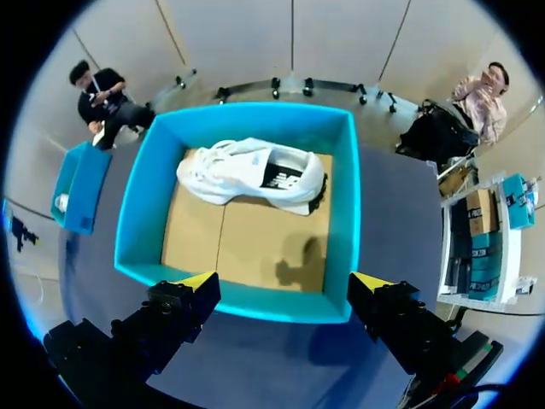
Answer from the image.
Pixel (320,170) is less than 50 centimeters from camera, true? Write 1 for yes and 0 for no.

1

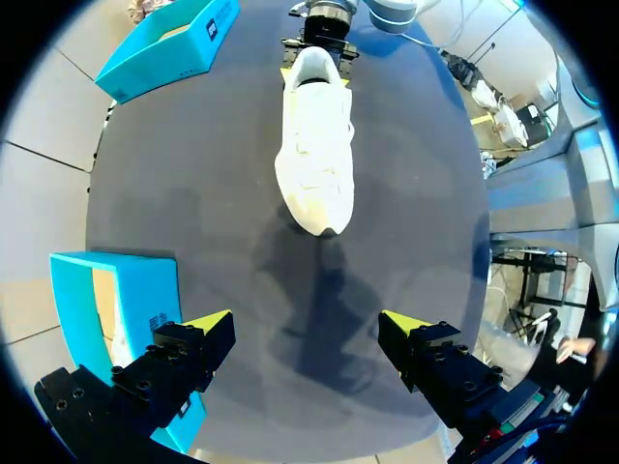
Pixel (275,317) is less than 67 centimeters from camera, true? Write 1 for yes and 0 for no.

1

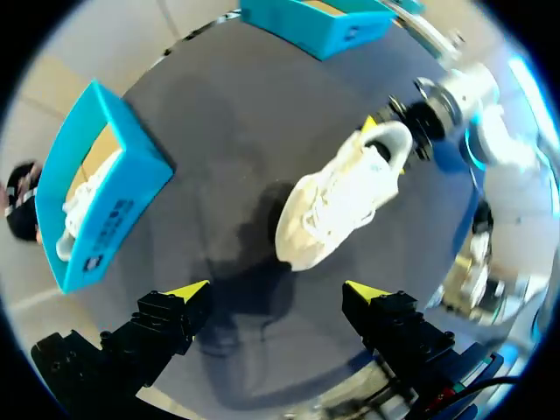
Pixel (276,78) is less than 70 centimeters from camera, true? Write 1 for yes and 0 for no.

1

